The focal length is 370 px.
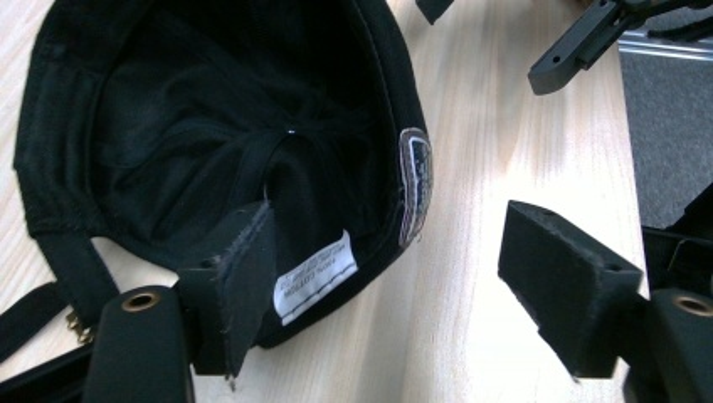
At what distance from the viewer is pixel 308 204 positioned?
19.1 centimetres

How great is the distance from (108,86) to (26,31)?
13.7 cm

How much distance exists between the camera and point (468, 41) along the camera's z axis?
0.244m

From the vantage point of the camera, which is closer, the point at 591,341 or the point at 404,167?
the point at 591,341

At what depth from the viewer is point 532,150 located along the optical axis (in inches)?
8.10

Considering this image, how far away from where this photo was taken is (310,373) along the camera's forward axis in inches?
6.42

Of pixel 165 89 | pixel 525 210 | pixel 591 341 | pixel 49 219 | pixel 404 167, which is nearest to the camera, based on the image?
pixel 591 341

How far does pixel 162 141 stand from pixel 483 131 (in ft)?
0.613

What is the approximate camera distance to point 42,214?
167mm

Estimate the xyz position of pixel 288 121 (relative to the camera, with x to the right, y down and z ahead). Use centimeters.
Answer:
(-4.1, -4.8, 21.7)

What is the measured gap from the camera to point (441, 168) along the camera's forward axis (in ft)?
0.669

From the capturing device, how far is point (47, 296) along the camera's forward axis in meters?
0.177

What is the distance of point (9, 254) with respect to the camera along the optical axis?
7.68 inches

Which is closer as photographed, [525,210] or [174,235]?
[525,210]

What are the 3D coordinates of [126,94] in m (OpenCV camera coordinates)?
(-0.134, -0.063, 0.212)

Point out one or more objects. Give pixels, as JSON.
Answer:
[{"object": "white label", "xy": [315, 284]}]

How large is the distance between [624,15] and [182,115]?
0.229 meters

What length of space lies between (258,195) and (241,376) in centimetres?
8.8
